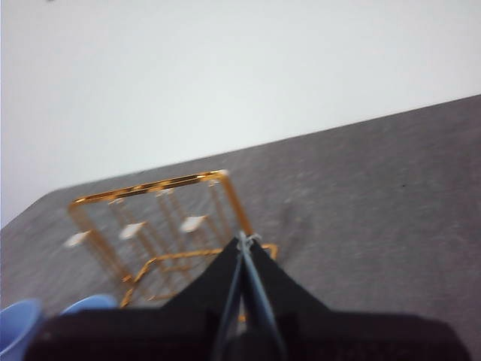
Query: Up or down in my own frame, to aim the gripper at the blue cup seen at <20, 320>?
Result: down
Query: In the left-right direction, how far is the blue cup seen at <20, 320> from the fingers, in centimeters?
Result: 27.0 cm to the left
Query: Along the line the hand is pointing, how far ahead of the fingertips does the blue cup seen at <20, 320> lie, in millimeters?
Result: 202 mm
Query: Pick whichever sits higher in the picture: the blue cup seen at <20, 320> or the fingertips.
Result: the fingertips
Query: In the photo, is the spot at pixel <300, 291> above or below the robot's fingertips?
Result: below
